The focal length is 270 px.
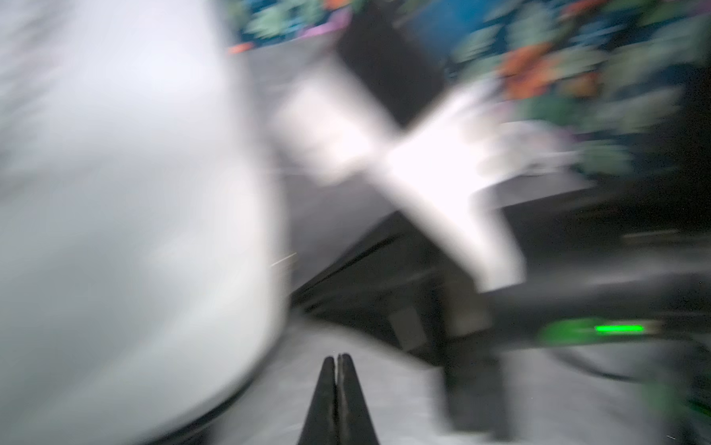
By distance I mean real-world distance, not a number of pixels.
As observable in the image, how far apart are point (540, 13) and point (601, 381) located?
49.2 centimetres

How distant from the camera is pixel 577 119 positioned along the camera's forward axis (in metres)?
0.464

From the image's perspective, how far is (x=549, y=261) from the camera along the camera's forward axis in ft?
0.320

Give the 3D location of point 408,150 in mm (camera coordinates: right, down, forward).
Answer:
(16, -21, 85)

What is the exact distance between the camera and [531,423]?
0.251 metres

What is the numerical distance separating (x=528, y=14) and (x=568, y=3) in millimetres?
52

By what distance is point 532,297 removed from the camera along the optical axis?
10.1cm

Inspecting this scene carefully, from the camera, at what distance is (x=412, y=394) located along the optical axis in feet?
0.783

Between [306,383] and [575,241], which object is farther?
[306,383]

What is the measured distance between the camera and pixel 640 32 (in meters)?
0.383

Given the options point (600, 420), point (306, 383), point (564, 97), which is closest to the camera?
point (306, 383)

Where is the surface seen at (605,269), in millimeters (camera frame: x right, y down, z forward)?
(83, 14, 93)

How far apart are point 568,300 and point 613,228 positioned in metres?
0.027

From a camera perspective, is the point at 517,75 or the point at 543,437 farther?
the point at 517,75

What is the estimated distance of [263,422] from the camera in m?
0.203

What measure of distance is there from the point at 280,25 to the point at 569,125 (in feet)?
1.834

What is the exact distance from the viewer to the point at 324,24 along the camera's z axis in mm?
577

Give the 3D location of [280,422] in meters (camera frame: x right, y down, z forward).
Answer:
(-0.059, 0.145, 0.206)

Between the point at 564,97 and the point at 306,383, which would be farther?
the point at 564,97

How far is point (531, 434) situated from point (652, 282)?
0.755 feet

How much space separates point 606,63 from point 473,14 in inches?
8.87

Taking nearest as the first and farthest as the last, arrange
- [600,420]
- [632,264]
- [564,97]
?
[632,264] < [600,420] < [564,97]

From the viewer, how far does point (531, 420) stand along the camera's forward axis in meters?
0.253
